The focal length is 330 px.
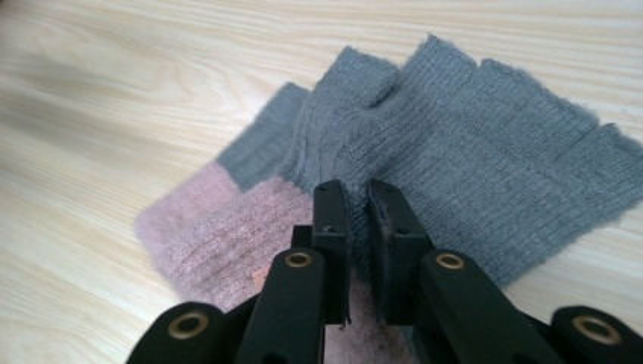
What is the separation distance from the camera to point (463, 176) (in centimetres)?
10.0

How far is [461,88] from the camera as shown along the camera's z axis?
0.108 metres

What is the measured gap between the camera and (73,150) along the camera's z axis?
0.707ft

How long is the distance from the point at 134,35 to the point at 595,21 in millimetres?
298

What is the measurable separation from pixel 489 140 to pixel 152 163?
7.21 inches

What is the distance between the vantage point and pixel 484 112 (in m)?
0.103

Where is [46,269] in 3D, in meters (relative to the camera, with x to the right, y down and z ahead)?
(-0.157, 0.050, 0.186)

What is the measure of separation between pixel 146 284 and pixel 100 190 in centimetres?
7.0

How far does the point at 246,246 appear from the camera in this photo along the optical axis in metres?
0.101

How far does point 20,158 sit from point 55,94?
5.1 cm

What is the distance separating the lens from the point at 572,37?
178 millimetres

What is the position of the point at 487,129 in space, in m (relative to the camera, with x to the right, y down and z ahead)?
(0.052, -0.016, 0.102)

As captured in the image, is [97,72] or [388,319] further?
[97,72]

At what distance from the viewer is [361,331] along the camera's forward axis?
0.092 m

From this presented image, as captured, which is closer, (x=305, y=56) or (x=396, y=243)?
(x=396, y=243)

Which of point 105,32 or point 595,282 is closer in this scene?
point 595,282

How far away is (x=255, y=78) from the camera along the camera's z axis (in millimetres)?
209
